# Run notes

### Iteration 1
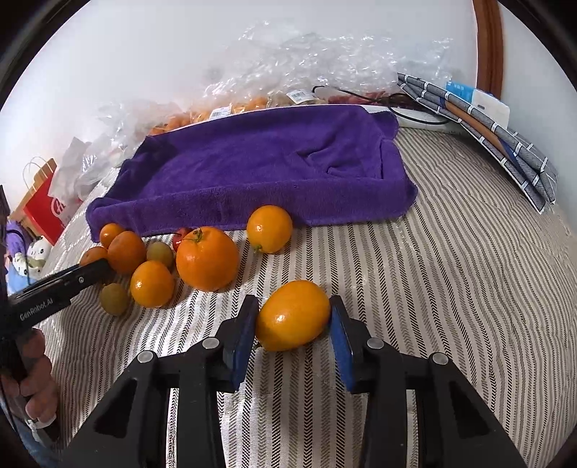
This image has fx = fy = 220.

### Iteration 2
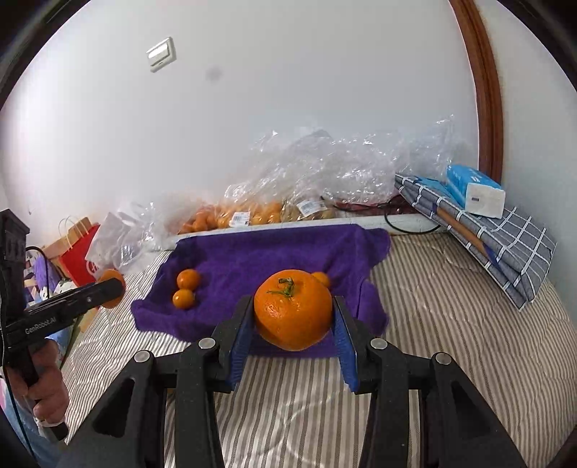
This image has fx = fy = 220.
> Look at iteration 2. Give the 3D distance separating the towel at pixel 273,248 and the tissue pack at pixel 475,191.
It comes to 37.9 cm.
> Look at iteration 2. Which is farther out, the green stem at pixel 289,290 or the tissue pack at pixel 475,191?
The tissue pack is the more distant one.
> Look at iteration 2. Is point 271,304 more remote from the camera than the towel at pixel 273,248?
nope
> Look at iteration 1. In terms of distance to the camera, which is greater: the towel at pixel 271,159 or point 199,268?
The towel at pixel 271,159 is deeper.
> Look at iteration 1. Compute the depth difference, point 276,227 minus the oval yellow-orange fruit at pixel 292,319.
It's 4.6 cm farther away.
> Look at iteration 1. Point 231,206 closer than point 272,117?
yep
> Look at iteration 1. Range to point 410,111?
The depth is 27.2 cm.
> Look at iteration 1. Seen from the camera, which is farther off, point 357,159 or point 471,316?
That's point 357,159.
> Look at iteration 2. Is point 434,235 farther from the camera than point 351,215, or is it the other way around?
Point 351,215 is deeper.
